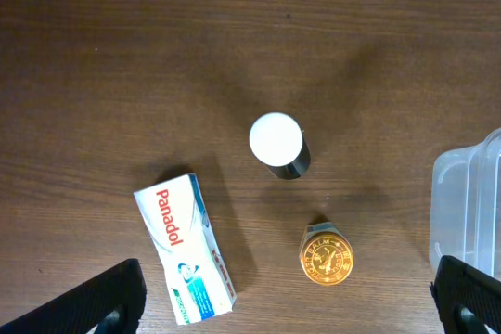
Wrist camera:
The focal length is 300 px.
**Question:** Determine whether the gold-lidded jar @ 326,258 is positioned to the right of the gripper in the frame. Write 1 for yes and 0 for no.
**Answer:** 1

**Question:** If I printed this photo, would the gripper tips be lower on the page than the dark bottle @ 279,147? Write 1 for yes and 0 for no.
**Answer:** 1

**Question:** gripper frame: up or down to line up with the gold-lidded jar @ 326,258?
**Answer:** down

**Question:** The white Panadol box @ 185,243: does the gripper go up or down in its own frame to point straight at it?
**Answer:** down

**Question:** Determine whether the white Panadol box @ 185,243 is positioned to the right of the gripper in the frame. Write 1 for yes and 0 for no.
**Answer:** 0

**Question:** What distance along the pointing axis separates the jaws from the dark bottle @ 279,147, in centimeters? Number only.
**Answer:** 9.0

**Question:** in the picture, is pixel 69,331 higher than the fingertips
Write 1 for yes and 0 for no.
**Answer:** 0

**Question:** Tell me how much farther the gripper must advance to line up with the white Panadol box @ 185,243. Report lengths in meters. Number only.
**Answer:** 0.125

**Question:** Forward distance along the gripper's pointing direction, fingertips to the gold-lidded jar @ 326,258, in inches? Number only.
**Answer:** 4.0

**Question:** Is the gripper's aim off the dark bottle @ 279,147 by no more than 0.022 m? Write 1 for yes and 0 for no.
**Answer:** 1

